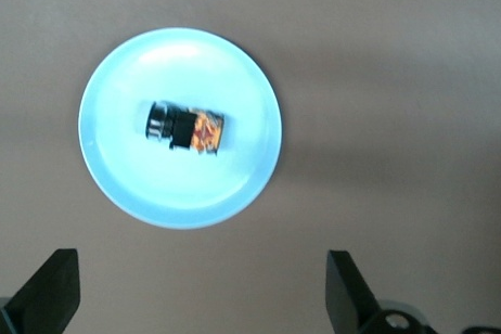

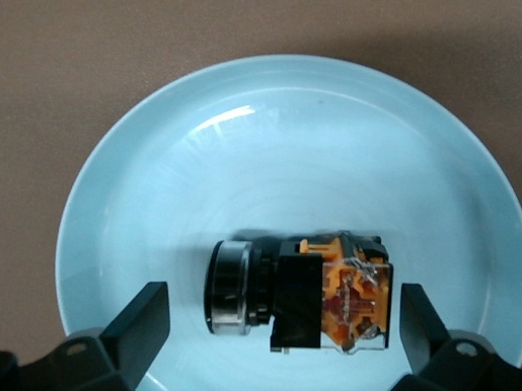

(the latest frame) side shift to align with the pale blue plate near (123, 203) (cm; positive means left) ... 6
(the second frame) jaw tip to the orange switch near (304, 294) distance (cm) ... 3
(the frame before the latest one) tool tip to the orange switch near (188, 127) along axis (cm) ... 21
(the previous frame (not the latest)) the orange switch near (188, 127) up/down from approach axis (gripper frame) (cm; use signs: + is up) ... 3
